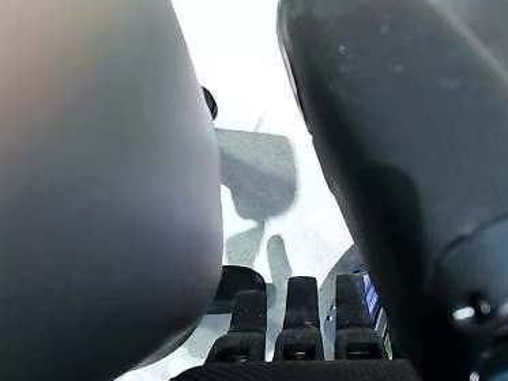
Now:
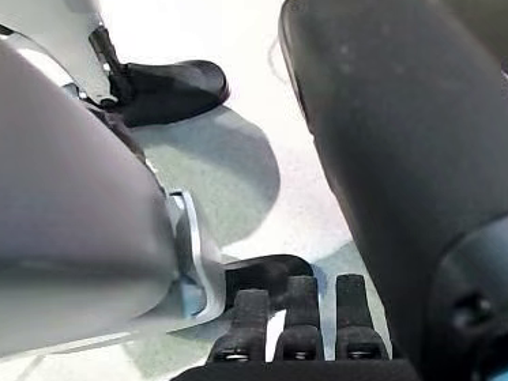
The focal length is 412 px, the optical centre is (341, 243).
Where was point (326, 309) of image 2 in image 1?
[271, 315]
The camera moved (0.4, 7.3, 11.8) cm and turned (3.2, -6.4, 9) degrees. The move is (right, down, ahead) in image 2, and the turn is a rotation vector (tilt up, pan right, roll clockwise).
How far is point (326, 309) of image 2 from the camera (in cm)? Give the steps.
In image 1: (271, 315)
Lens distortion: small
Corrected for the turn = (271, 315) rotated by (-3.2, 6.4, -9) degrees = (331, 344)
Disparity in y = 344 - 309 = 35 px
Pixels from centre = 344 - 243 = 101 px
Depth = (focal length * move down - pixels from centre * move ahead) / disparity = (412 * 7.3 - 101 * 11.8) / 35 = (3007.6 - 1191.8) / 35 = 1815.8 / 35 = 51.9 cm
